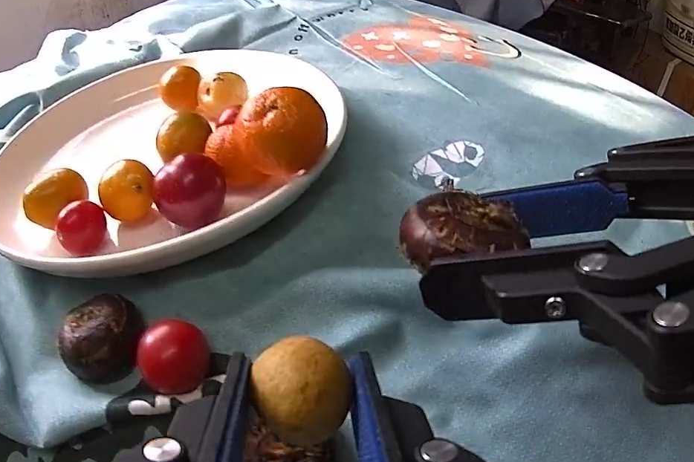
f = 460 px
If the red tomato near [172, 348] were pushed sideways toward the image's middle, would it go left or right?
=> Right.
If a finger tracing straight across the picture must touch the yellow-brown round fruit near [299, 382] before the red tomato near [172, 348], does it start from the right or left?
=> Right.
If a radar at the camera scanned the scene, which of the yellow-brown round fruit near [299, 382] or the dark purple fruit near [102, 332] would give the shorter echo delay?
=> The yellow-brown round fruit.
Along the camera's left-right direction, which way would the yellow-brown round fruit near [299, 382] have to move to get closer to the dark purple fruit near [102, 332]: right or left?
=> Left.
